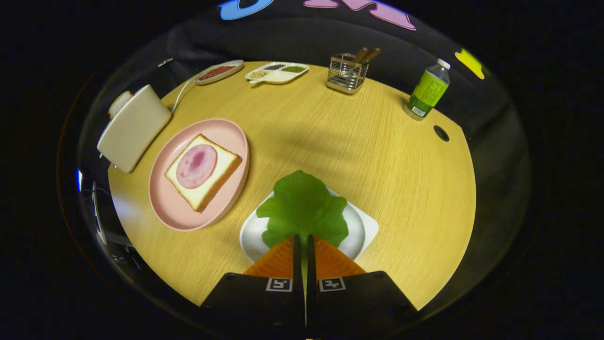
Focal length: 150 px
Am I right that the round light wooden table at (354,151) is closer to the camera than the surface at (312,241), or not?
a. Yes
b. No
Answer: b. No
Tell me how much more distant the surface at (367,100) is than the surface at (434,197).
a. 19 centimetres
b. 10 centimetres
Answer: b. 10 centimetres
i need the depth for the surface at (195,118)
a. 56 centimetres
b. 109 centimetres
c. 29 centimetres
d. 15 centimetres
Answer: c. 29 centimetres
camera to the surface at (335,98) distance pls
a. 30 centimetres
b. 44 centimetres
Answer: a. 30 centimetres
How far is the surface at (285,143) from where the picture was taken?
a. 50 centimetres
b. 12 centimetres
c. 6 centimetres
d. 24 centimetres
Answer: d. 24 centimetres
